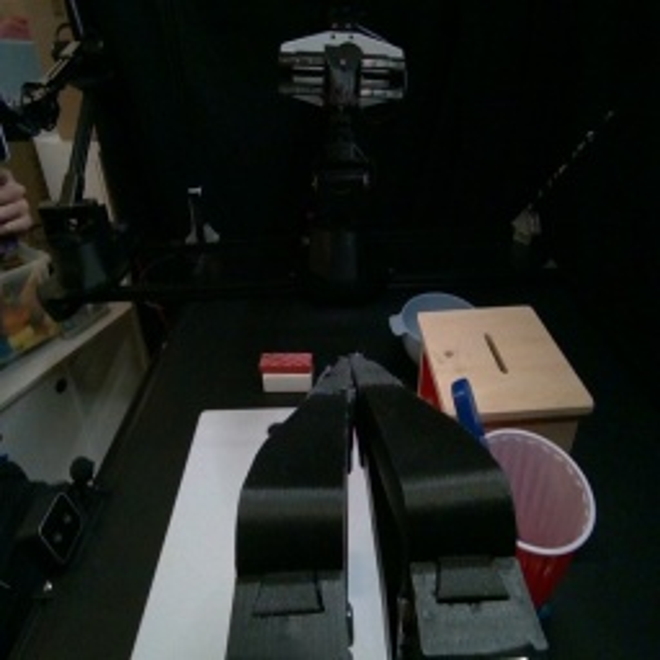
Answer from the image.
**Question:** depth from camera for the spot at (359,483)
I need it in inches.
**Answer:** Looks like 18.7 in.

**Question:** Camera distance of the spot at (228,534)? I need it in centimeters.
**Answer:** I'd say 42.7 cm.

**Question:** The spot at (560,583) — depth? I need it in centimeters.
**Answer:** 38.7 cm or so.

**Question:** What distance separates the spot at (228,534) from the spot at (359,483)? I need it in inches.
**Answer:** Just about 6.0 in.

